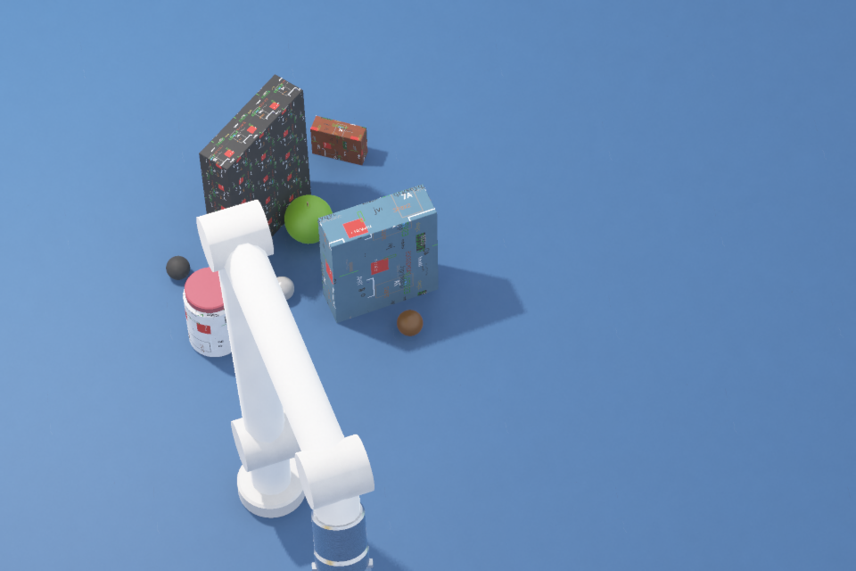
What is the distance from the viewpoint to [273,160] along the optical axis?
15.348 feet

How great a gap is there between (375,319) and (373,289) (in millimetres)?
64

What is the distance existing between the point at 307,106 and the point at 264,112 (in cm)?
37.0

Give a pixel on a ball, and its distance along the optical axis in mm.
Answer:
[177,268], 4746 mm

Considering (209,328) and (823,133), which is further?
(823,133)

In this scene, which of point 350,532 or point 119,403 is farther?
point 119,403

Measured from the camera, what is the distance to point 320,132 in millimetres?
4865

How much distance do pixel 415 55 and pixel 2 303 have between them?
852 millimetres

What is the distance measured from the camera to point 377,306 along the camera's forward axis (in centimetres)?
472.9

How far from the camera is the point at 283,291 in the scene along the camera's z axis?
4.720 meters

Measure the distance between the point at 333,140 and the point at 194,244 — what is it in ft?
0.959

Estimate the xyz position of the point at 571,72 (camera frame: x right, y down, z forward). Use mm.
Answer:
(248, -368, 5016)

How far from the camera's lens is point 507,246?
4.806 m

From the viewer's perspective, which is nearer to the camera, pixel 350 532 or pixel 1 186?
pixel 350 532

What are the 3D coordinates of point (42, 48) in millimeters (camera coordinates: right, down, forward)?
(-673, -413, 5062)

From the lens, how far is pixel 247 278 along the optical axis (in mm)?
4034

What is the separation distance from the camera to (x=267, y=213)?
4.760m

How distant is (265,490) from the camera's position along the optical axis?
4.488 metres
